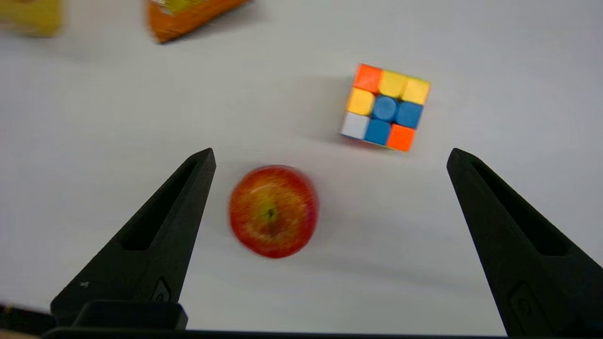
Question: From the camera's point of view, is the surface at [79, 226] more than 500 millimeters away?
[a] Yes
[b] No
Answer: b

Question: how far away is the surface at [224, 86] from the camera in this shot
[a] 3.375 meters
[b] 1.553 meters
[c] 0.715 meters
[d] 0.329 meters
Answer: d

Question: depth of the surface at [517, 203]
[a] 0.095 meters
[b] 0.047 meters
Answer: a

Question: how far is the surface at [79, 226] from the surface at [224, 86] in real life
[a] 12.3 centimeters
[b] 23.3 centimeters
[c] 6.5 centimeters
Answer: b

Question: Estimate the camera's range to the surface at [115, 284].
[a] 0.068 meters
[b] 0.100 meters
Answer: a

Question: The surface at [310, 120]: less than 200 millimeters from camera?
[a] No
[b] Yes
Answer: a

